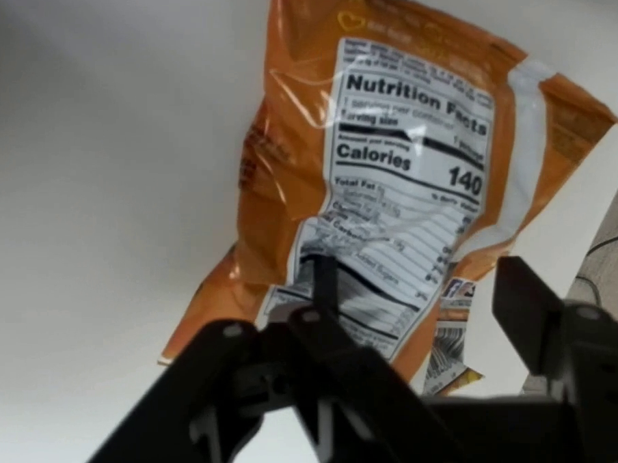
[request] Tell me how far into the scene the orange snack bag at (411, 162) sits, measured from the camera.
[reply] 13.4 centimeters
[request] What's the range from the camera to the surface at (197, 349)?
[reply] 11.1 centimeters
[request] What's the camera's distance to the surface at (363, 425)?
[reply] 8.3 centimeters
